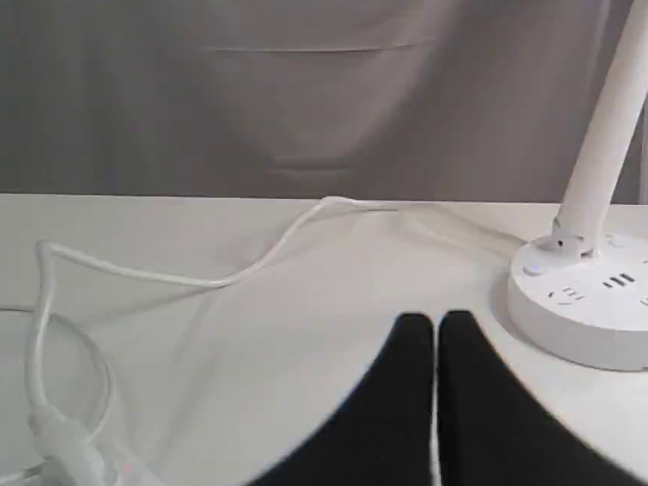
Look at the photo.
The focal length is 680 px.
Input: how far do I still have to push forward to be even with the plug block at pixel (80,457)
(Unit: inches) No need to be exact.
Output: 6
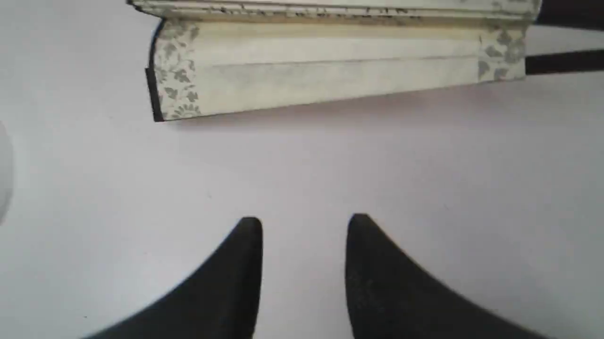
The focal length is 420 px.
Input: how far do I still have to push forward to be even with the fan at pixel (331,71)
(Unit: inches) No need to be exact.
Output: 4
